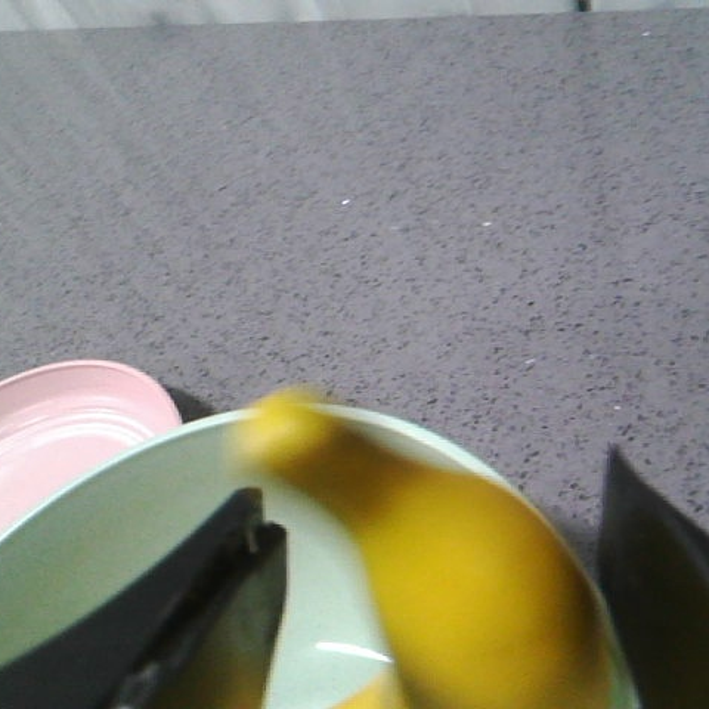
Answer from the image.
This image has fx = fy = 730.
[INFO] L/R of the plate at x=34, y=432 w.r.t. gripper: left
[INFO] end effector to the plate at x=34, y=432 axial: 8.6in
